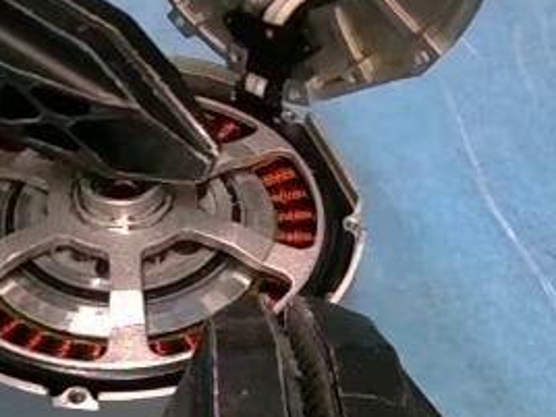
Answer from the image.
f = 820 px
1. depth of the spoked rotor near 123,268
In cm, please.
14.7
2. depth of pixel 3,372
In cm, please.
13.1
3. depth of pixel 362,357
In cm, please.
7.9
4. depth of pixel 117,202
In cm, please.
15.4
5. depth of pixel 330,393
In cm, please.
7.5
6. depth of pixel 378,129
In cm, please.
23.6
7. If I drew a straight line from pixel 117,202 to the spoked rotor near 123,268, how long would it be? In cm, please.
1.4
